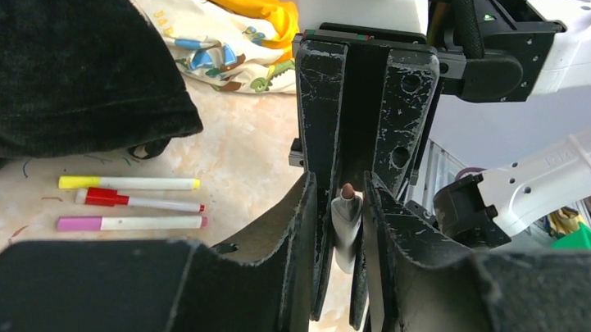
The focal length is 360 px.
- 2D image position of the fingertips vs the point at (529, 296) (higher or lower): Higher.
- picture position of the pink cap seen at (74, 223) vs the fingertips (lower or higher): Lower.
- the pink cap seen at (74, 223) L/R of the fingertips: Left.
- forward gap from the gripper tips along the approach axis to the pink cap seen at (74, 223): 5cm.
